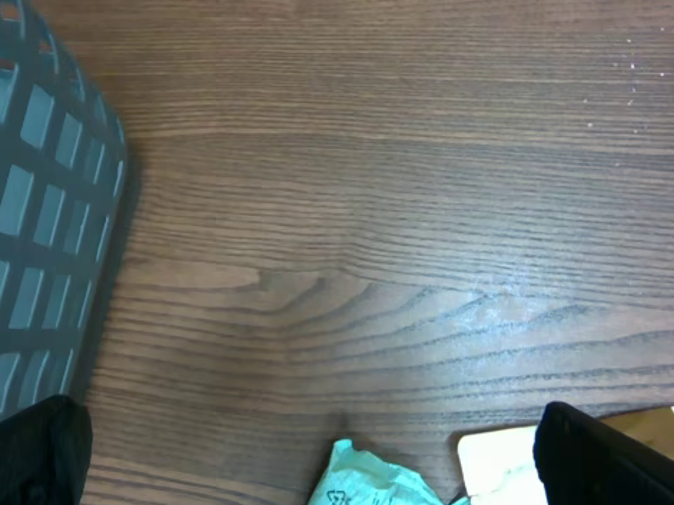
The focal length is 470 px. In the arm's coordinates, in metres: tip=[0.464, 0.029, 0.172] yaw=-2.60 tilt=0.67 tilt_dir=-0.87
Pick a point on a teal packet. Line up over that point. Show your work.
Teal packet: pixel (367, 487)
Where the gripper would land: (343, 379)
Offset right in the image ≈ 0.013 m
Offset up in the image ≈ -0.052 m
Image right, in the arm's axes = (cos(yaw), sin(yaw)) = (cos(-2.60), sin(-2.60)) = (-0.857, -0.516)
Image up, in the arm's axes = (-sin(yaw), cos(yaw)) = (0.516, -0.857)
Move = offset right × image right + offset up × image up = 0.013 × (-0.857, -0.516) + (-0.052) × (0.516, -0.857) = (-0.038, 0.038) m
Target = tip + move = (0.464, 0.029) + (-0.038, 0.038) = (0.426, 0.067) m
Length of the move = √((-0.038)² + 0.038²) = 0.054 m
Already lined up (within 0.02 m)? 0.054 ≥ 0.02, so no
